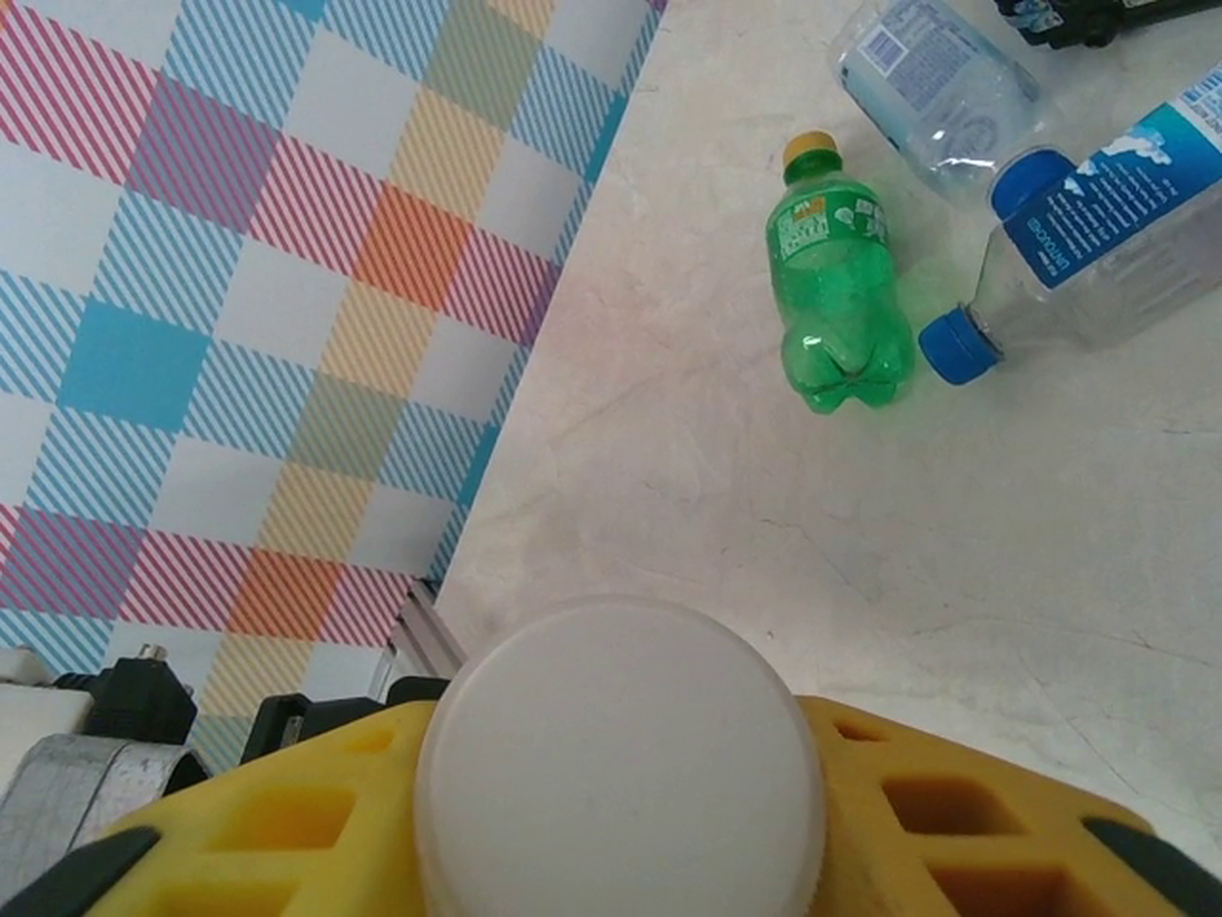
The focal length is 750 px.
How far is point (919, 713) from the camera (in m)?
0.33
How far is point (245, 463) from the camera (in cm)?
65.2
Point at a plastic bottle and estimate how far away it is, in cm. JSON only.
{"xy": [951, 104], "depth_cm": 32.6}
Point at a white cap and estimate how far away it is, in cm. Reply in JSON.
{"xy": [621, 763], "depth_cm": 7.0}
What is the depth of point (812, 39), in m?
0.49
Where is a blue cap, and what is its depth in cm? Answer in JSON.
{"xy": [957, 348], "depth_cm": 31.1}
